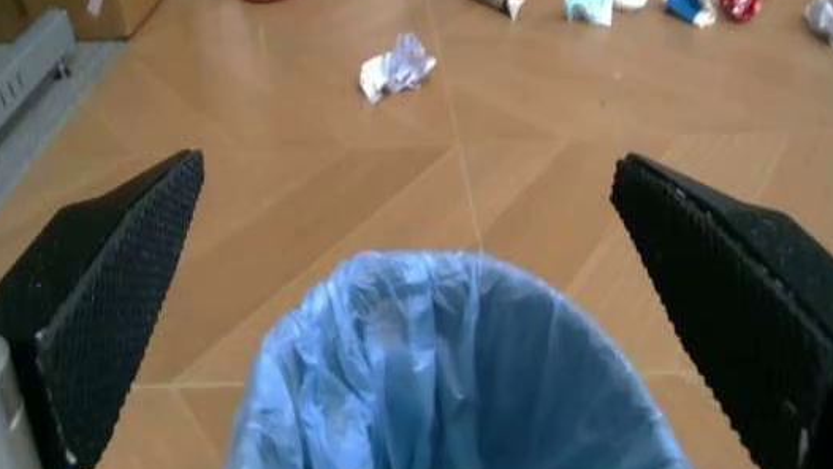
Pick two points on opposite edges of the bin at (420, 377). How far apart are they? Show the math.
Physical size ≈ 22.6 cm
Edges: (250, 379), (638, 376)
Size in the image = sqrt((638 - 250)^2 + (379 - 376)^2) = 388 px
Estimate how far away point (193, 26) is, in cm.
128.0
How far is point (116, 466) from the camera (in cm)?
51.6
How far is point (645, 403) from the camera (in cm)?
28.1
